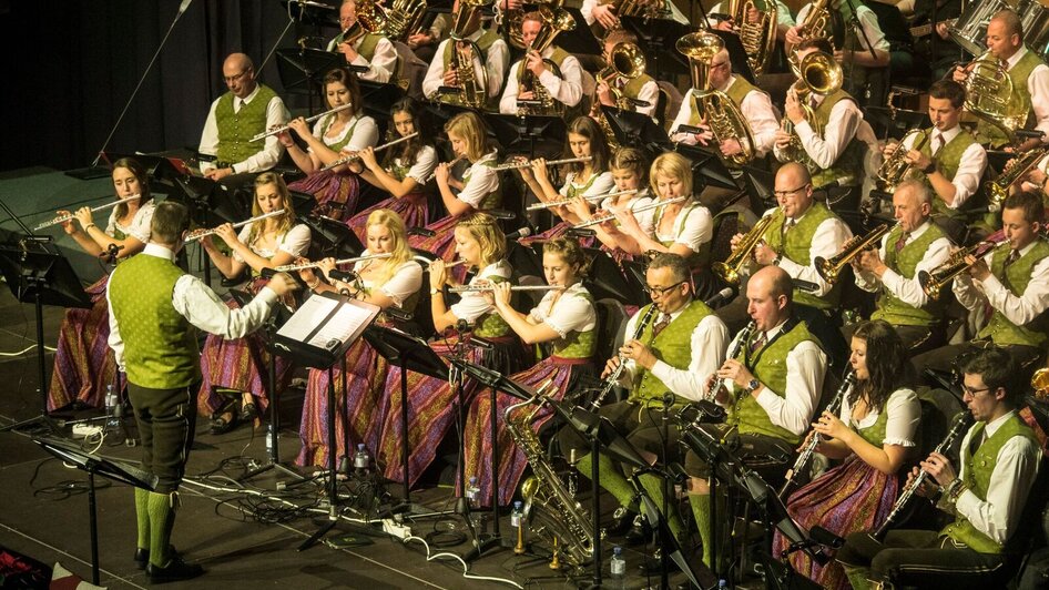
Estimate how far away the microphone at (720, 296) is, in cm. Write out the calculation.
Opposite edges: (708, 306), (734, 289)
Physical size across the line of sight: about 14.2 cm
Size in the image = sqrt((734 - 708)^2 + (306 - 289)^2) = 31 px
Focal length: about 2920 px
Depth = focal length * physical size / size in the image = 2920 * 14.2 / 31 = 1337.5 cm
